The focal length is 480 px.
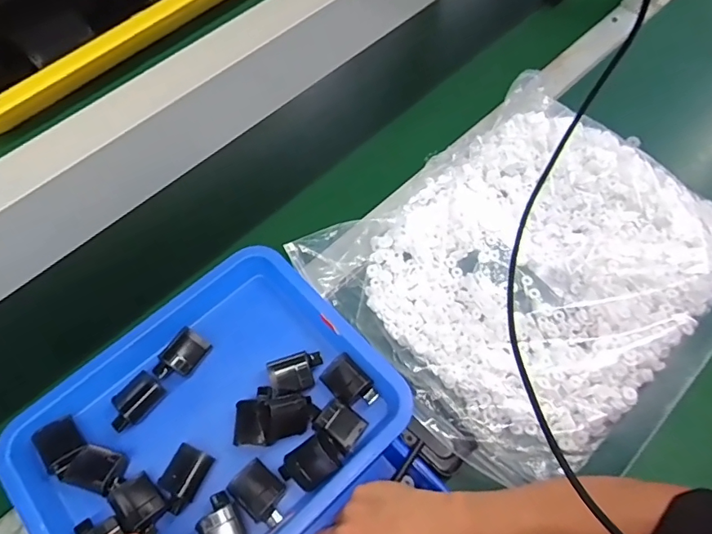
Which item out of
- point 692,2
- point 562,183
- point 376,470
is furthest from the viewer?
point 692,2

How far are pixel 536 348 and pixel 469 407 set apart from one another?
10.1 centimetres

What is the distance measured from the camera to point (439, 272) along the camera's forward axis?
57.6 centimetres

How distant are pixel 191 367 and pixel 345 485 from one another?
19.6 cm

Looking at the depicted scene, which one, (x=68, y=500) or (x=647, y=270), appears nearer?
(x=68, y=500)

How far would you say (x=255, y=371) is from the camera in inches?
19.96

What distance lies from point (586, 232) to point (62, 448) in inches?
24.43

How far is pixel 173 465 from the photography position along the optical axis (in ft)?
1.487

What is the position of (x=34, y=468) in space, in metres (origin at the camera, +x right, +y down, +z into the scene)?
(-0.302, 0.189, 0.453)

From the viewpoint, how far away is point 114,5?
319mm

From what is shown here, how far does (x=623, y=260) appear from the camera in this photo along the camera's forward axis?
559mm

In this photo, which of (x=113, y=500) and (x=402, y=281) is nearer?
(x=113, y=500)

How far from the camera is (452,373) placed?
517 millimetres

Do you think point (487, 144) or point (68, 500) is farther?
point (487, 144)

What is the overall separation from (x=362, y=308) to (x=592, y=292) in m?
0.259

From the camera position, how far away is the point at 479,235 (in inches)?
23.59

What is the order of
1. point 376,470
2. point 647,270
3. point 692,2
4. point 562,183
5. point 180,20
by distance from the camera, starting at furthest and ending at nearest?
point 692,2
point 562,183
point 647,270
point 376,470
point 180,20

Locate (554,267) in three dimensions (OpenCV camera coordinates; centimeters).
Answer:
(23.9, 0.0, 58.0)

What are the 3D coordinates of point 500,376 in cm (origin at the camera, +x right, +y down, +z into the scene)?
(15.2, 11.5, 50.7)

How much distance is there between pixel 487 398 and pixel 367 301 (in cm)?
16.6

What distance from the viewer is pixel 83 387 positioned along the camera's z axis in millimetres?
502

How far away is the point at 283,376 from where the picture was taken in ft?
1.590

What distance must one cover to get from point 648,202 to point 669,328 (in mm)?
155
